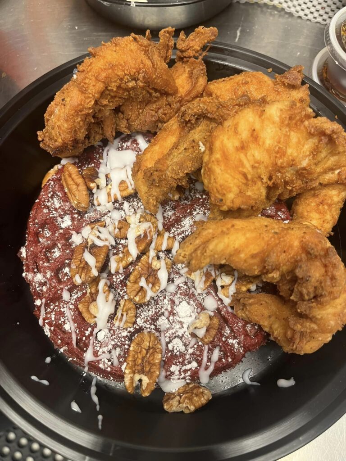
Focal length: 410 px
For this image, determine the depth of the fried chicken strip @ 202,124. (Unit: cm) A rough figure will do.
21 cm
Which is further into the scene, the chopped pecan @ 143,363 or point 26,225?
point 26,225
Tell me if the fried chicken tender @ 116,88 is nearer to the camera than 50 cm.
yep
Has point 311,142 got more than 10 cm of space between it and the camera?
yep
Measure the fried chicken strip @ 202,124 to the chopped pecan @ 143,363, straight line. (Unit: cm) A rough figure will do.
13 cm
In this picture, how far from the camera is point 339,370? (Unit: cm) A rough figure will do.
19 cm
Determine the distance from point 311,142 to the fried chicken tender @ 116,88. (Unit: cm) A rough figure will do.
11 cm
